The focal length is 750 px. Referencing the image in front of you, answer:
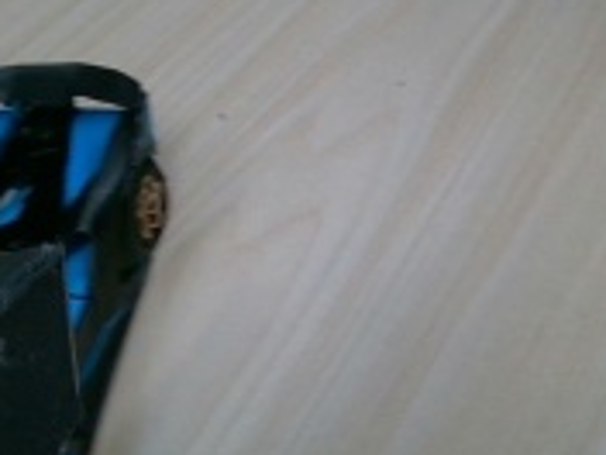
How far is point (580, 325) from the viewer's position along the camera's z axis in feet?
0.56

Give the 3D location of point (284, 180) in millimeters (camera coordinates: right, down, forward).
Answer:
(-5, -13, 210)

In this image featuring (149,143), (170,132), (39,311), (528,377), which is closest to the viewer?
(39,311)

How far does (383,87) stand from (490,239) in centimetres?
6.4

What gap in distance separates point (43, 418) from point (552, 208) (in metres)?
0.14

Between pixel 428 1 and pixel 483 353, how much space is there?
0.13 m

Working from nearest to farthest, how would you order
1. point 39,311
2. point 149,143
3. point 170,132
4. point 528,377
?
point 39,311 → point 528,377 → point 149,143 → point 170,132

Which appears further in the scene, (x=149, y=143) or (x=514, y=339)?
(x=149, y=143)

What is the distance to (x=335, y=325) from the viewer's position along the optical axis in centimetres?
18.0

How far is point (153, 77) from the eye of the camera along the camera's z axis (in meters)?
0.25

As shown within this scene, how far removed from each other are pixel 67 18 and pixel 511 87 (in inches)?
6.30

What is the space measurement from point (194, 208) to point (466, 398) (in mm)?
91

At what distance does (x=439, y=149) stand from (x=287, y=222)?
0.155 ft

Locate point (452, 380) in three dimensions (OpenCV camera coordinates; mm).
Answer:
(34, 34, 167)

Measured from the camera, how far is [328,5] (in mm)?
255

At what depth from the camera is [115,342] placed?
181 mm

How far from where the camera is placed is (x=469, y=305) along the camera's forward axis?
0.582 ft

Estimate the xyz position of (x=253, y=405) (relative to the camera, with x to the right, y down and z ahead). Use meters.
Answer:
(-0.011, 0.040, 0.171)

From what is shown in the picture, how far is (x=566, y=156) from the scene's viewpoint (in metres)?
0.20

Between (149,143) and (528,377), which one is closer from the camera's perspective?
(528,377)

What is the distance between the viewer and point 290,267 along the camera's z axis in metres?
0.19

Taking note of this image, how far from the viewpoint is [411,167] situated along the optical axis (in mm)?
206

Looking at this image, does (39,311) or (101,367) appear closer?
(39,311)
